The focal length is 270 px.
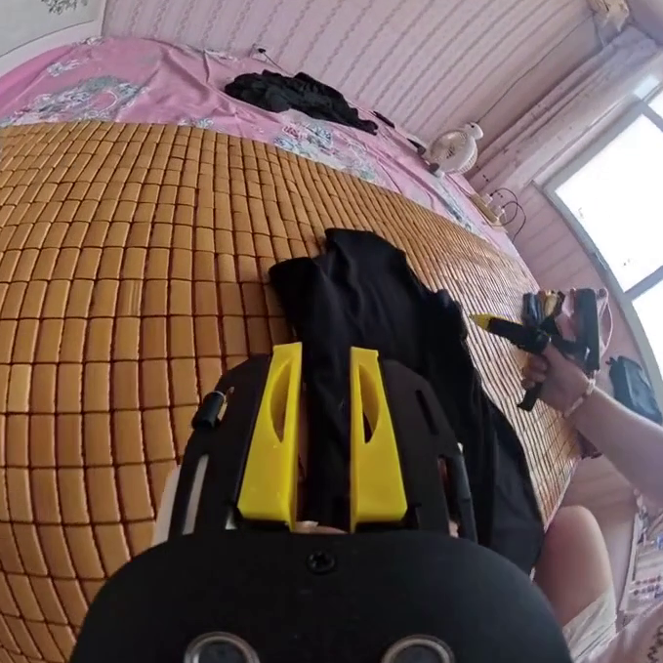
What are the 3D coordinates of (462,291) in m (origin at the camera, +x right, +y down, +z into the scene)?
(0.373, -0.117, 0.733)

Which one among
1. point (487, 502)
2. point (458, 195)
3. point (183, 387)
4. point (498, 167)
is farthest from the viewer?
point (498, 167)

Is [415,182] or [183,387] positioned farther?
[415,182]

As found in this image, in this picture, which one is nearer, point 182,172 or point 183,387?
point 183,387

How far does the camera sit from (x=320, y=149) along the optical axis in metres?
0.75

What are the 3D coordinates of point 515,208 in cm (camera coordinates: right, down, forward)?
(174.7, -119.4, 214.7)

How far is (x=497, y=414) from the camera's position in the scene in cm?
51.3

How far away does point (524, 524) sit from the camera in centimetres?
40.2

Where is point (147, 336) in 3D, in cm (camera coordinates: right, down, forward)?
(-19.6, 0.3, 25.6)

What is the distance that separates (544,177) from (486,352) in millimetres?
2623

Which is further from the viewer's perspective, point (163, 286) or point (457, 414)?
point (457, 414)

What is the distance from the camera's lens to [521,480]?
1.530 ft

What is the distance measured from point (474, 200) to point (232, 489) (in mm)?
2086

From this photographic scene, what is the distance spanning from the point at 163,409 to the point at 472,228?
1.39 m

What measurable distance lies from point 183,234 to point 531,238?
2.76 m

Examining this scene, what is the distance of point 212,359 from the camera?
28.3 centimetres

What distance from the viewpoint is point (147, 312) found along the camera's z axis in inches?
10.50

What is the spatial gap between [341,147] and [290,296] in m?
0.79

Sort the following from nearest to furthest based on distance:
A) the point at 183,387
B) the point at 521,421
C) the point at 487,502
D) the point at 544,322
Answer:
1. the point at 183,387
2. the point at 487,502
3. the point at 521,421
4. the point at 544,322

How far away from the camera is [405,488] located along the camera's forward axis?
0.209 feet

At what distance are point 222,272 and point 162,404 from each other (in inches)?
7.30

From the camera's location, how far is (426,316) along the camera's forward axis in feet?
1.76

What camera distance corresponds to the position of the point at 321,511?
242mm
